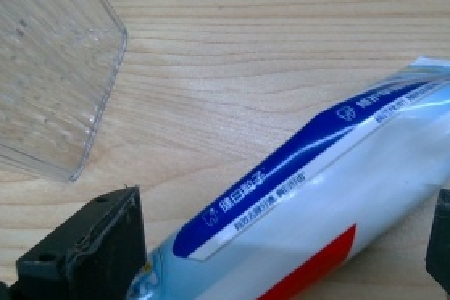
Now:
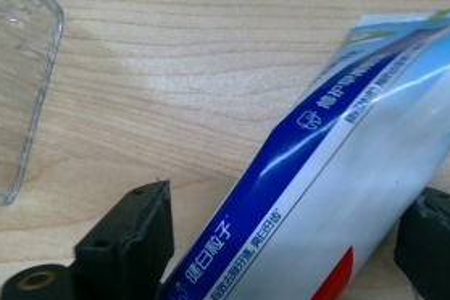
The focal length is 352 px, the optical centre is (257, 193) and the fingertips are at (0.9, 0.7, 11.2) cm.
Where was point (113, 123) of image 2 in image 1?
[163, 116]
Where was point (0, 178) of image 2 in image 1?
[68, 159]
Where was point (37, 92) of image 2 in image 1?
[104, 93]
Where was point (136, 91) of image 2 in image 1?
[184, 91]
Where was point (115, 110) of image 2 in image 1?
[165, 106]
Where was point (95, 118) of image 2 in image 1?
[148, 112]
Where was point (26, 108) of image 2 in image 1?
[94, 105]
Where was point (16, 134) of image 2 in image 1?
[85, 125]
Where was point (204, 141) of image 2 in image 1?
[239, 129]
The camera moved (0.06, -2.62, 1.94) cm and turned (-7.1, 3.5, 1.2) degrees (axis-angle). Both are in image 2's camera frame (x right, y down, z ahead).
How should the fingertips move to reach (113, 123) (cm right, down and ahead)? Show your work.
Same point in image 1: (163, 116)
Lens distortion: small
Corrected for the turn = (163, 116) rotated by (7.1, -3.5, -1.2) degrees = (133, 69)
Parallax in y = 69 - 123 = -54 px
Pixels from centre = 69 - 193 = -124 px
Depth = (focal length · move down - pixels from centre · move ahead) / parallax = (352 · (-2.62) - (-124) · 1.94) / (-54) = (-922.24 - (-240.56)) / (-54) = -681.68 / (-54) = 12.6 cm
Right of the camera = (x - centre x) · depth / focal length = (113 - 257) · 12.6 / 352 = -5.2 cm
Down from the camera = (y - centre y) · depth / focal length = (123 - 193) · 12.6 / 352 = -2.5 cm
Offset = (right, down, depth) - fingertips = (-5.2, -2.5, 12.6) - (0.9, 0.7, 11.2) = (-6.1, -3.2, 1.4) cm
Between the fingers? no
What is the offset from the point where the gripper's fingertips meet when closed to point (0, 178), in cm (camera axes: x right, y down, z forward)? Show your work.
Same point in image 1: (68, 159)
Lens distortion: small
Corrected for the turn = (68, 159) rotated by (7.1, -3.5, -1.2) degrees = (34, 117)
Parallax in y = 117 - 178 = -61 px
Pixels from centre = 117 - 193 = -76 px
Depth = (focal length · move down - pixels from centre · move ahead) / parallax = (352 · (-2.62) - (-76) · 1.94) / (-61) = (-922.24 - (-147.44)) / (-61) = -774.8 / (-61) = 12.7 cm
Right of the camera = (x - centre x) · depth / focal length = (0 - 257) · 12.7 / 352 = -9.3 cm
Down from the camera = (y - centre y) · depth / focal length = (178 - 193) · 12.7 / 352 = -0.5 cm
Offset = (right, down, depth) - fingertips = (-9.3, -0.5, 12.7) - (0.9, 0.7, 11.2) = (-10.2, -1.2, 1.5) cm
Between the fingers? no
